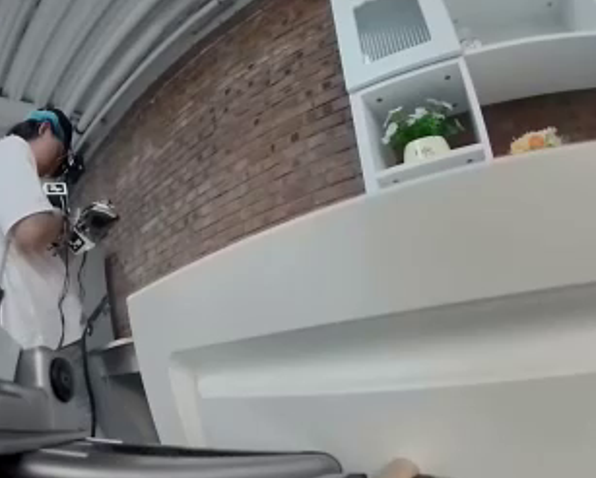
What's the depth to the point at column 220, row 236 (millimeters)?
roughly 1461 millimeters

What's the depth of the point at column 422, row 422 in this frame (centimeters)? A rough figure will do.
roughly 8 centimeters

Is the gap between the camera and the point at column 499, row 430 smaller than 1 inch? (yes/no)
no

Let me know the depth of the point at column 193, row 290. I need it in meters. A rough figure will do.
roughly 0.15 meters

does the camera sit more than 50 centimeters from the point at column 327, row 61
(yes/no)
yes

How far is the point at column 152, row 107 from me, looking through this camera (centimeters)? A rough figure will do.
roughly 207 centimeters

